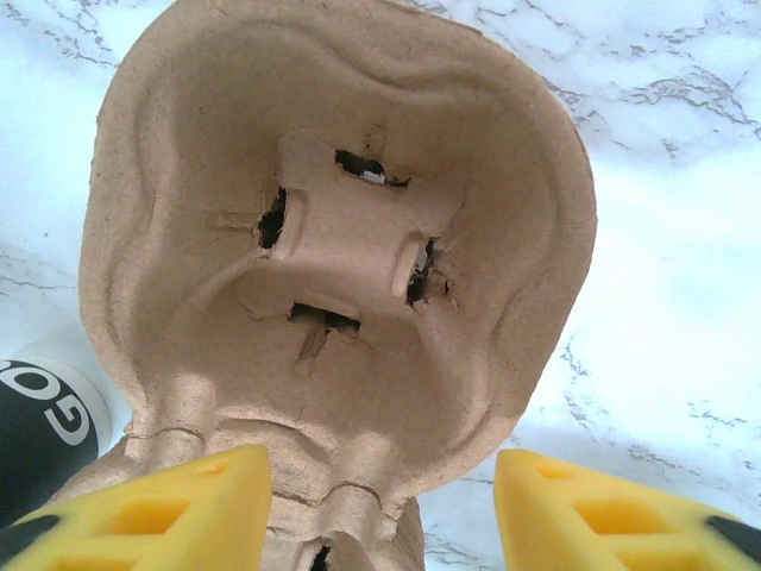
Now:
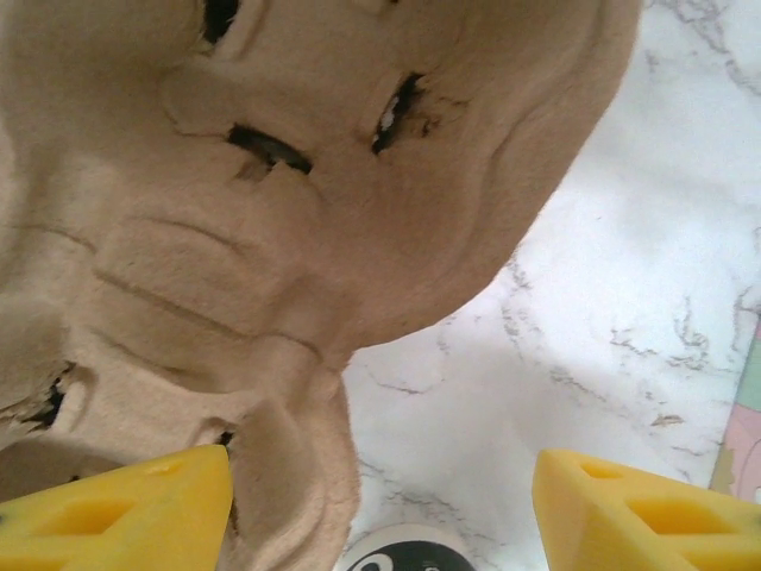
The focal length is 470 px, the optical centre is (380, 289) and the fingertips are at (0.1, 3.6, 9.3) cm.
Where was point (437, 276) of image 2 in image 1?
[463, 434]
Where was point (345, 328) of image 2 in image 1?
[396, 478]
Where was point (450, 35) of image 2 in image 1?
[455, 203]
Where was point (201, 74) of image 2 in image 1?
[264, 271]
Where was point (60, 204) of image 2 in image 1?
[176, 410]
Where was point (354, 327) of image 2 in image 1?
[404, 477]
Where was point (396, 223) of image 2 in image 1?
[432, 370]
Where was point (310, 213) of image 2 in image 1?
[362, 371]
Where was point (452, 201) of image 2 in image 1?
[467, 368]
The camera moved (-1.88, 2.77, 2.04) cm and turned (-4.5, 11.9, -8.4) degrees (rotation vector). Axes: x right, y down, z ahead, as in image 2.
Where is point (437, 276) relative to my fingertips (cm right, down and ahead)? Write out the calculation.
Match in image 1: (463, 434)
Lens distortion: small
Corrected for the turn = (463, 434) rotated by (4.5, -11.9, 8.4) degrees = (345, 396)
Shift in y = 396 - 276 = 120 px
Pixels from centre = 396 - 289 = 107 px
Depth = (focal length * move down - pixels from centre * move ahead) / shift = (470 * 2.77 - 107 * 2.04) / 120 = (1301.9 - 218.28) / 120 = 1083.62 / 120 = 9.0 cm
Right of the camera = (x - centre x) * depth / focal length = (437 - 380) * 9.0 / 470 = 1.1 cm
Down from the camera = (y - centre y) * depth / focal length = (276 - 289) * 9.0 / 470 = -0.2 cm
Offset = (right, down, depth) - fingertips = (1.1, -0.2, 9.0) - (0.1, 3.6, 9.3) = (1.0, -3.8, -0.3) cm
Between the fingers? no
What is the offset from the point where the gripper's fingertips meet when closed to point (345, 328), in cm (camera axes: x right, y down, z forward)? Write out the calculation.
Match in image 1: (396, 478)
Lens distortion: small
Corrected for the turn = (396, 478) rotated by (4.5, -11.9, 8.4) degrees = (274, 433)
Shift in y = 433 - 328 = 105 px
Pixels from centre = 433 - 289 = 144 px
Depth = (focal length * move down - pixels from centre * move ahead) / shift = (470 * 2.77 - 144 * 2.04) / 105 = (1301.9 - 293.76) / 105 = 1008.14 / 105 = 9.6 cm
Right of the camera = (x - centre x) * depth / focal length = (345 - 380) * 9.6 / 470 = -0.7 cm
Down from the camera = (y - centre y) * depth / focal length = (328 - 289) * 9.6 / 470 = 0.8 cm
Offset = (right, down, depth) - fingertips = (-0.7, 0.8, 9.6) - (0.1, 3.6, 9.3) = (-0.8, -2.8, 0.3) cm
Between the fingers? no
